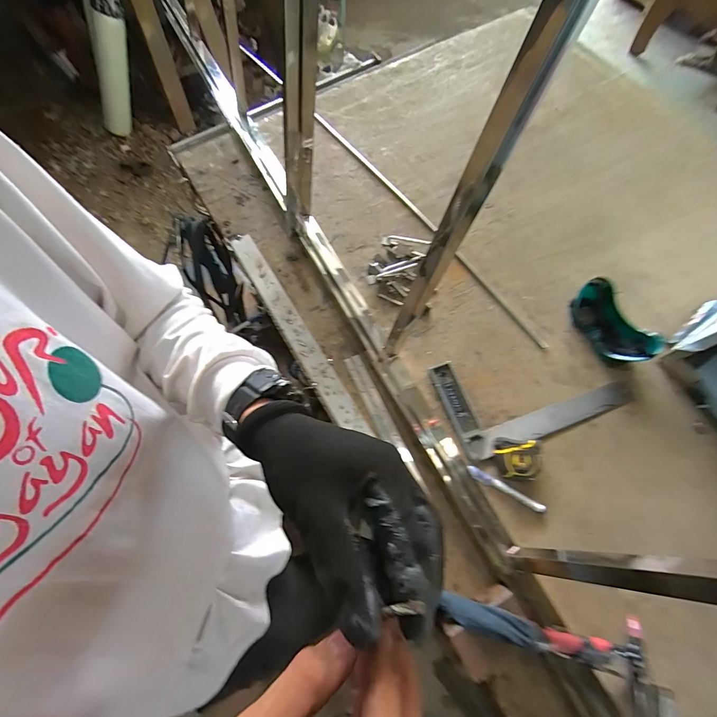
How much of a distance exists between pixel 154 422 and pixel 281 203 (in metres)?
0.69

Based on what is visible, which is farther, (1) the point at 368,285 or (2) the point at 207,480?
(1) the point at 368,285

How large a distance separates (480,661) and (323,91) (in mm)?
1302

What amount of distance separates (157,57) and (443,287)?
2.00 m

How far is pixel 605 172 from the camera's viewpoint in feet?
2.80

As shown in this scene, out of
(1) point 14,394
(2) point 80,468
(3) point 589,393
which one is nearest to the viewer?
(1) point 14,394

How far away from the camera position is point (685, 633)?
523 mm

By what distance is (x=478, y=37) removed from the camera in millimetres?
1066

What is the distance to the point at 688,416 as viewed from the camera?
64.7 cm

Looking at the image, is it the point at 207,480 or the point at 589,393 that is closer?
the point at 207,480

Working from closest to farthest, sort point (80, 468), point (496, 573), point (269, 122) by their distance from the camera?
point (80, 468), point (496, 573), point (269, 122)

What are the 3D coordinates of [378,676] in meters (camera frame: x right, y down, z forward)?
(0.010, 0.155, 0.168)

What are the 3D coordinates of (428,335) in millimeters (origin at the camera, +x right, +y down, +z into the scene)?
(143, -47, 707)

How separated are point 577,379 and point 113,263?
751mm

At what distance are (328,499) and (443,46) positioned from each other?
4.339 ft

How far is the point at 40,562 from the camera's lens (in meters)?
0.19

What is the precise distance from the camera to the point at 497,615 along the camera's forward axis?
18.43 inches

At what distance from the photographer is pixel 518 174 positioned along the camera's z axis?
883mm

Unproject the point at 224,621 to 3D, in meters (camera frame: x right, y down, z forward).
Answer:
(-0.146, 0.288, 0.378)

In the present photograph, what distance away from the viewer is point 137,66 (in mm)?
1823

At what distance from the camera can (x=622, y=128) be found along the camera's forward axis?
0.88m

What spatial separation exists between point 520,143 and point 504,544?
38.31 inches

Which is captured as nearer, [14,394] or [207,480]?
[14,394]
